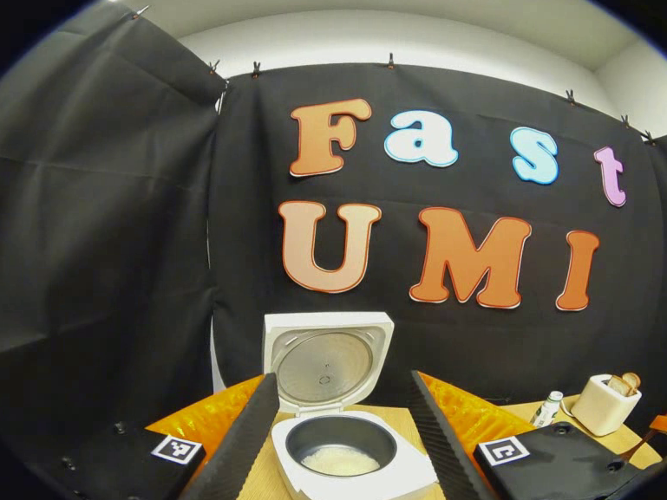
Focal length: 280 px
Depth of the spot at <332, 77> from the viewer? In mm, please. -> It's about 875 millimeters away.
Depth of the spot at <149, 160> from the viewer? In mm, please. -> It's about 643 millimeters away.
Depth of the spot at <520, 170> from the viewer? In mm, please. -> It's about 737 millimeters away.
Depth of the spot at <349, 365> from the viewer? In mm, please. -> It's about 489 millimeters away.
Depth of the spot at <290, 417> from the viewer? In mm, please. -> It's about 635 millimeters away.
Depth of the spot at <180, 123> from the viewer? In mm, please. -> It's about 750 millimeters away.
